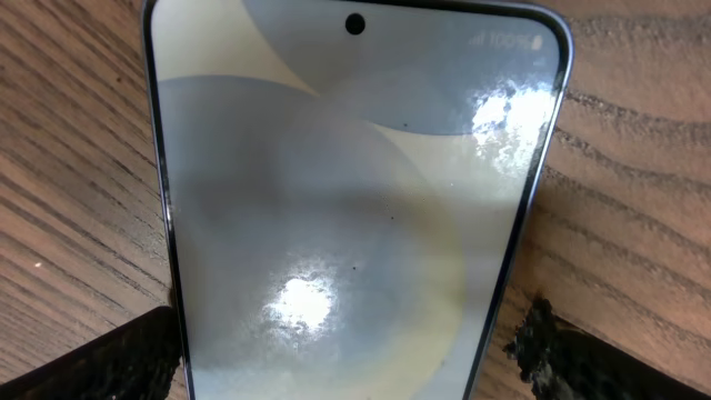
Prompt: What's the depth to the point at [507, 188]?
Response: approx. 7.7 centimetres

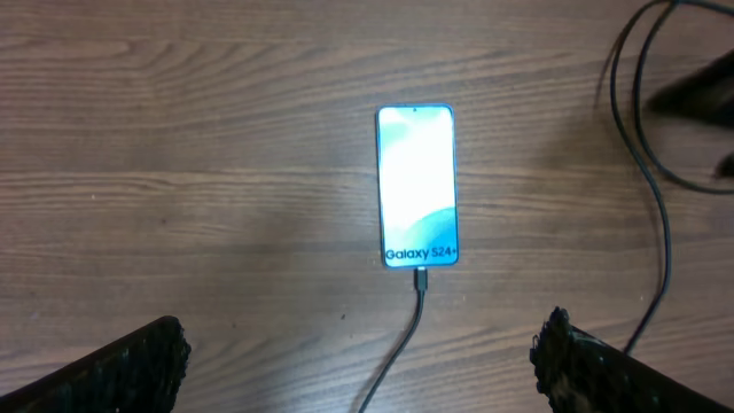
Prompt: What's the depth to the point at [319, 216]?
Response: approx. 36.2 centimetres

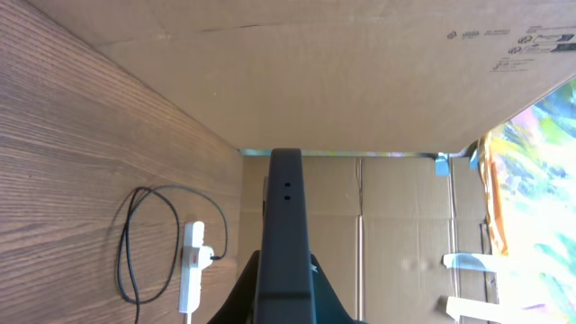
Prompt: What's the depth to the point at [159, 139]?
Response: approx. 59.3 centimetres

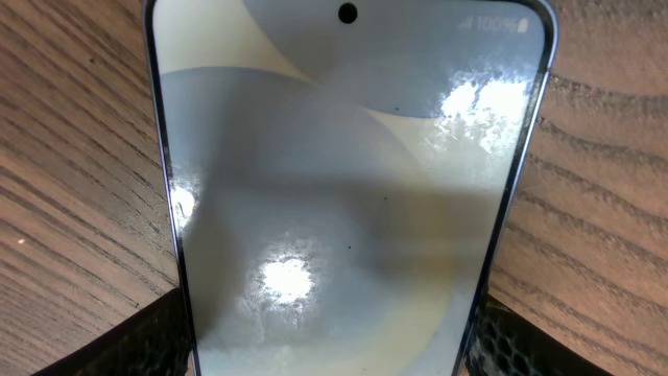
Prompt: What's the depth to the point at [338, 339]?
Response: approx. 9.4 centimetres

